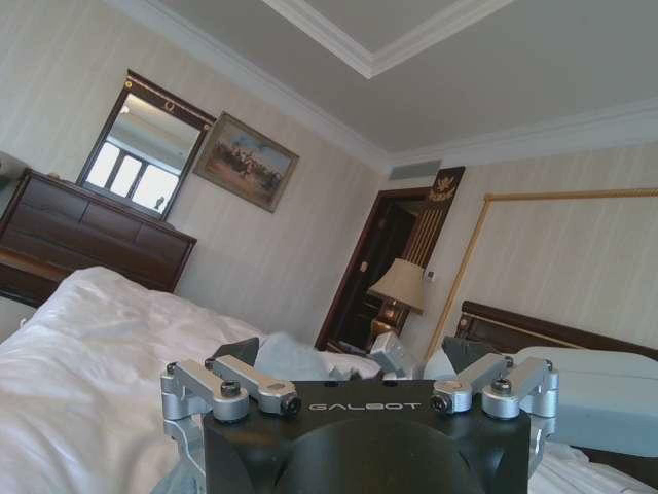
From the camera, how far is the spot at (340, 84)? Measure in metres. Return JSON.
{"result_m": 3.31}
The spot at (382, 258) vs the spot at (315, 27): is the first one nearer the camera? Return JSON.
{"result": false}
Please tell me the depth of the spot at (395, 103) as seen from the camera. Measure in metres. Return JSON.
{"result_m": 3.27}
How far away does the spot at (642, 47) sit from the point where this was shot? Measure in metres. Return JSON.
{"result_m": 1.89}
